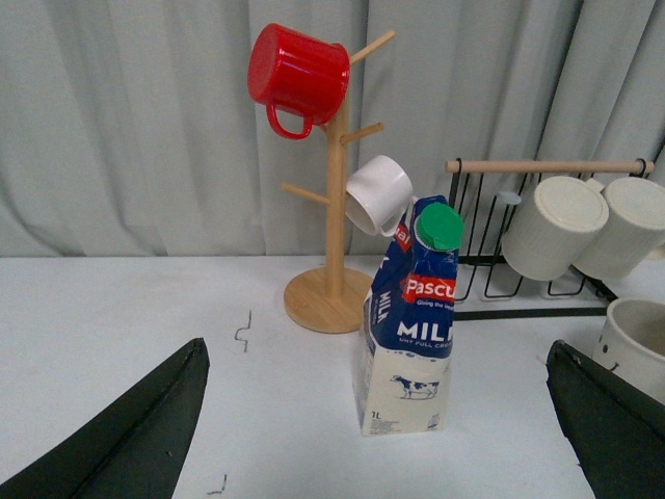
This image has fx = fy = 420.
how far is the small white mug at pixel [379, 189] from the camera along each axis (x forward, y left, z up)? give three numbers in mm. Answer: (455, -52, 73)
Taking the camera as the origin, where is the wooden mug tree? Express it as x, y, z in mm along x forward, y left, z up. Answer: (519, 10, -53)
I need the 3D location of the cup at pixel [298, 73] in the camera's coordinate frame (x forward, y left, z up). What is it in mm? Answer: (341, 28, 150)
